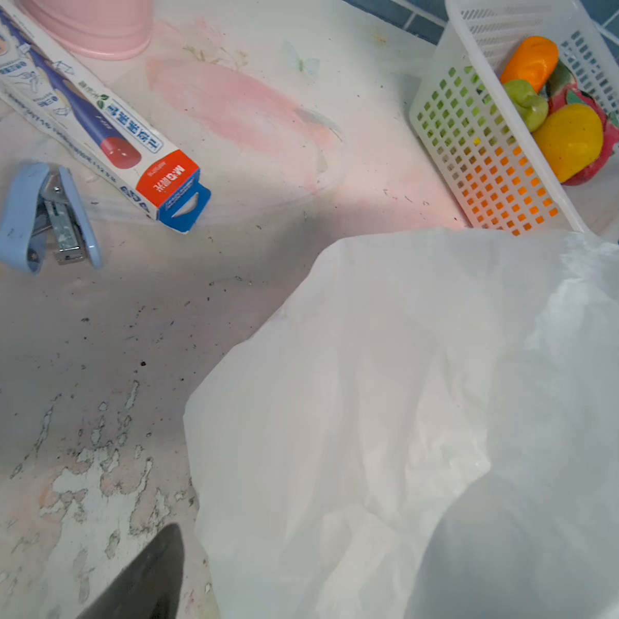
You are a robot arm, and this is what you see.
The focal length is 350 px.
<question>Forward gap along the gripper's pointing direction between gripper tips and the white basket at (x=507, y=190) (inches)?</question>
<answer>The white basket at (x=507, y=190) is 12.0in ahead.</answer>
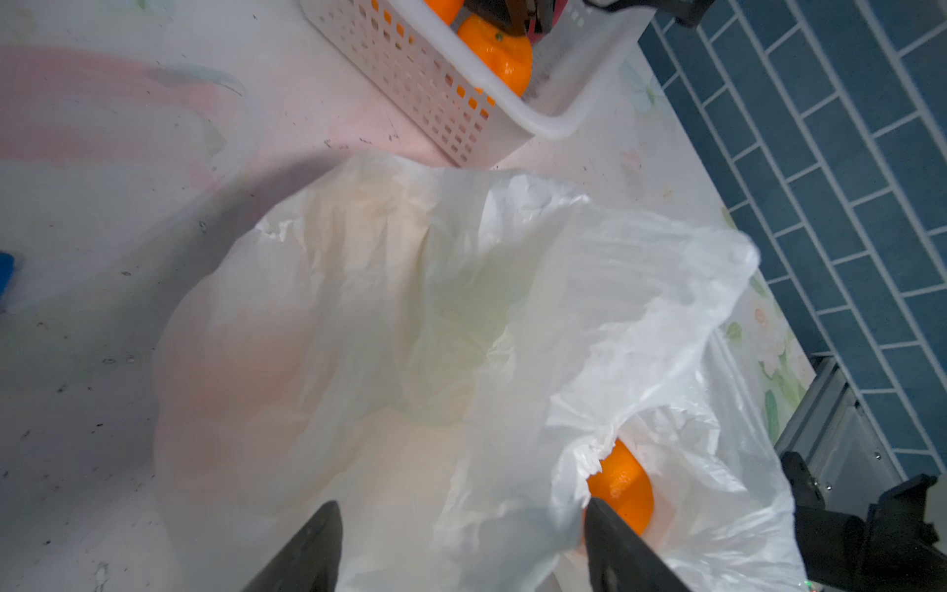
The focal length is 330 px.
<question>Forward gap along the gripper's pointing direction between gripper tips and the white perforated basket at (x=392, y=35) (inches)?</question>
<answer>The white perforated basket at (x=392, y=35) is 8.6in ahead.</answer>
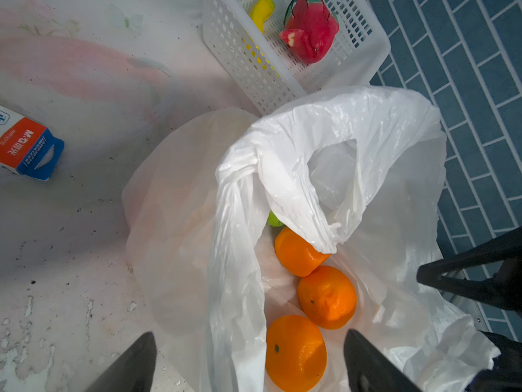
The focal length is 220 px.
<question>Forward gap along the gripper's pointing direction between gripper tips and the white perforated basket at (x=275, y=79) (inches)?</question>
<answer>The white perforated basket at (x=275, y=79) is 11.0in ahead.</answer>
